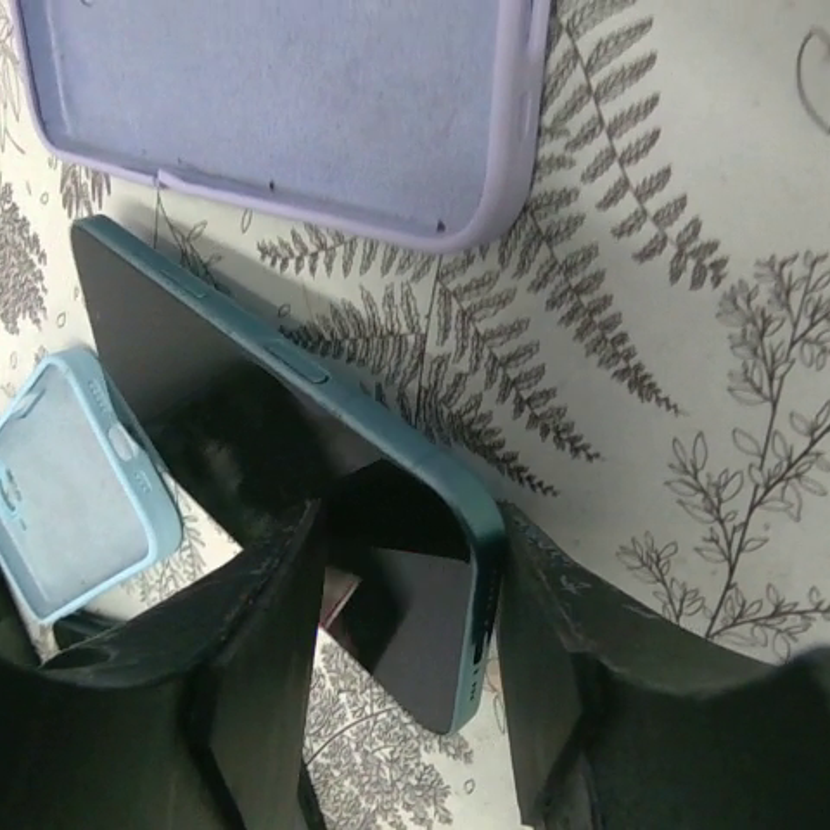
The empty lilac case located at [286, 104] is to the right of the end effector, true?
no
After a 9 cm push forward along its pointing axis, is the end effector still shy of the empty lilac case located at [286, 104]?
no
